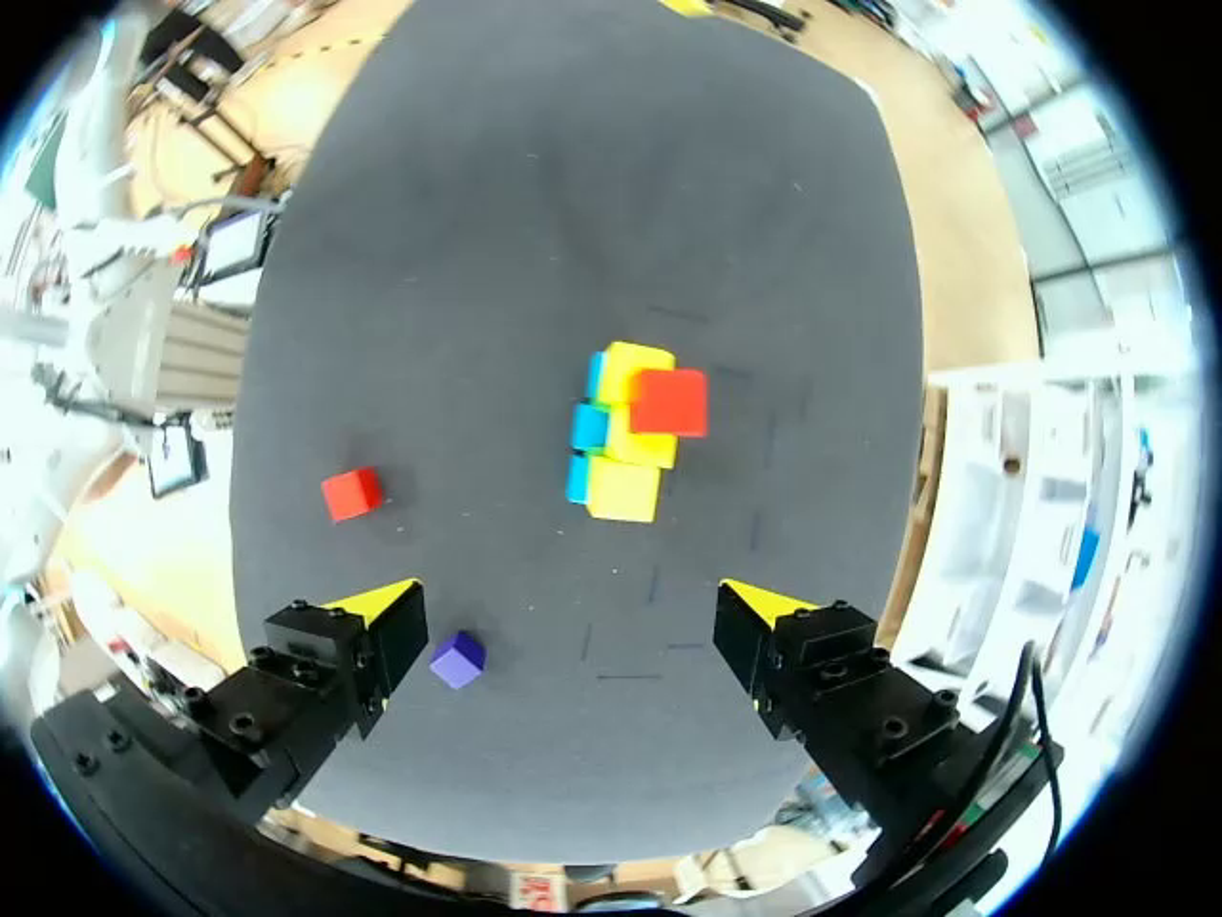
If the robot visits the small purple cube located at (461, 658) first and then the small red cube located at (669, 396), which way does it travel between them, left or right?
Options: left | right
Answer:
right
Rebuilding this photo as paper cutout layers, should the small purple cube located at (461, 658) be placed behind the small red cube located at (669, 396)?
Options: yes | no
Answer:
yes
Is it true or false that the small red cube located at (669, 396) lies on the side of the small purple cube located at (461, 658) opposite the left?
Options: false | true
Answer:
true
Suppose a depth sensor's output is colored so far things are bright and near things are dark. Which of the small red cube located at (669, 396) or the small purple cube located at (461, 658) shows up darker?
Options: the small purple cube | the small red cube
Answer:
the small red cube
